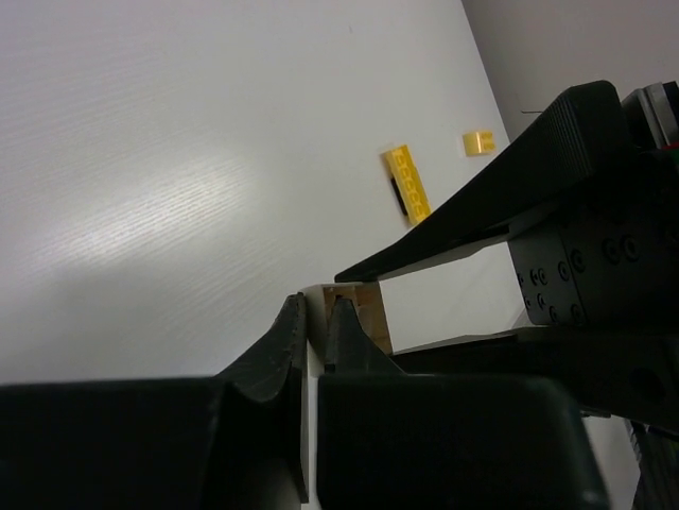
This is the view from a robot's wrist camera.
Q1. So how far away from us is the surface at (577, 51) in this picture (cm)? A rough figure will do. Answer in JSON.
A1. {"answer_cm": 64}

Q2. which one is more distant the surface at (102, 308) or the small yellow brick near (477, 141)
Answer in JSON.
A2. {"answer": "small yellow brick near (477, 141)"}

